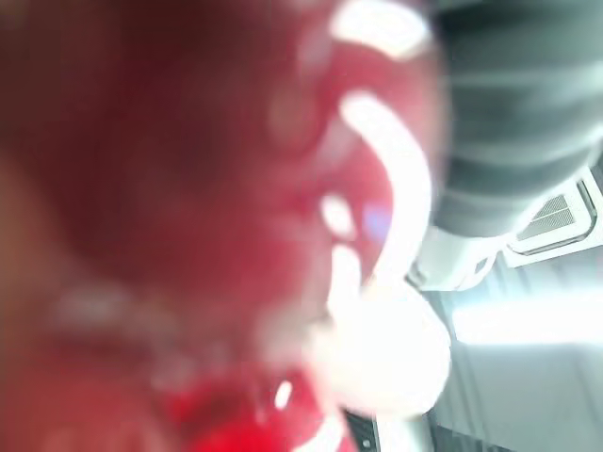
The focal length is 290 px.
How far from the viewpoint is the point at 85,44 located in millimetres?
74

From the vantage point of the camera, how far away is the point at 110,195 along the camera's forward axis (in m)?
0.087

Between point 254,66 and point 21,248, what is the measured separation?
86mm

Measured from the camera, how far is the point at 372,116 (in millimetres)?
123

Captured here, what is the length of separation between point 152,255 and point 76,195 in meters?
0.026

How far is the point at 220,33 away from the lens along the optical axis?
0.087 meters

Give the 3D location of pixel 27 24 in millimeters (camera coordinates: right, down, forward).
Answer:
(-66, -51, 68)

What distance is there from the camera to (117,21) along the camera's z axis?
0.249 ft

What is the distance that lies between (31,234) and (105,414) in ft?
0.192

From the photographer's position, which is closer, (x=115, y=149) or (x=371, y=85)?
(x=115, y=149)

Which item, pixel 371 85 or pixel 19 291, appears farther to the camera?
pixel 371 85

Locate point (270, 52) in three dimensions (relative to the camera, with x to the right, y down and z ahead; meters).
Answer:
(-0.012, -0.062, 0.096)

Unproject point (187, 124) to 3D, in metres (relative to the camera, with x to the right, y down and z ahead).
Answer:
(-0.037, -0.037, 0.092)

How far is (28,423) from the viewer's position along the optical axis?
82 millimetres

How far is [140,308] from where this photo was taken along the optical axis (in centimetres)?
9.6

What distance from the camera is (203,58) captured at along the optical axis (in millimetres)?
88

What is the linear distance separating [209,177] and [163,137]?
0.017m

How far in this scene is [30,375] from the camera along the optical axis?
0.082 m

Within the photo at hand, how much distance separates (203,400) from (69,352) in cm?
4.8

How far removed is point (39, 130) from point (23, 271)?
0.126ft
